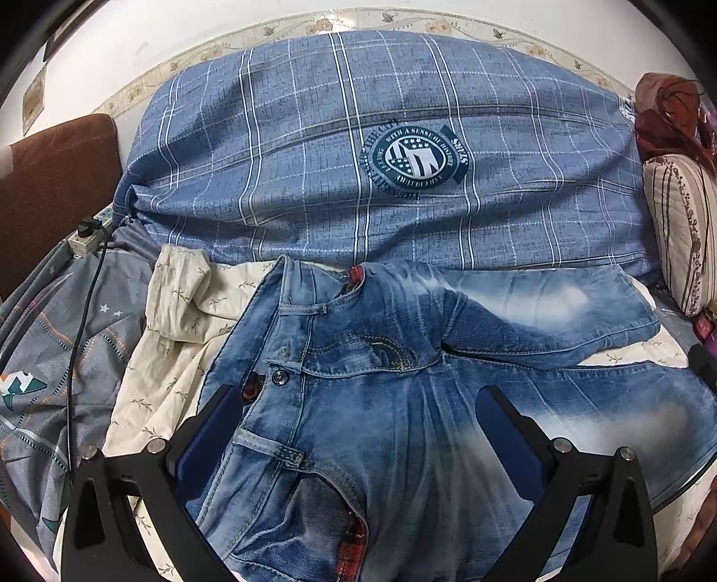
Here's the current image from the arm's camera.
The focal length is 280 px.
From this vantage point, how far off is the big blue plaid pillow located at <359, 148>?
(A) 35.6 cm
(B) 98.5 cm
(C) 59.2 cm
(A)
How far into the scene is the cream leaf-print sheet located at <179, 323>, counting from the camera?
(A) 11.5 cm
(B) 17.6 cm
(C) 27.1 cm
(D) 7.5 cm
(C)
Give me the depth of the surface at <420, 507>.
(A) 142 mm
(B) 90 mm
(A)
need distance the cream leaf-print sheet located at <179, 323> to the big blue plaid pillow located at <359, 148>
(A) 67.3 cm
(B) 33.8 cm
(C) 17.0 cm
(B)
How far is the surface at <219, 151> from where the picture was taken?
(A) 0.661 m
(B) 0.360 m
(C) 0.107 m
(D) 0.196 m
(B)
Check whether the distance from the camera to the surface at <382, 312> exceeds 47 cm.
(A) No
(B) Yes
(A)
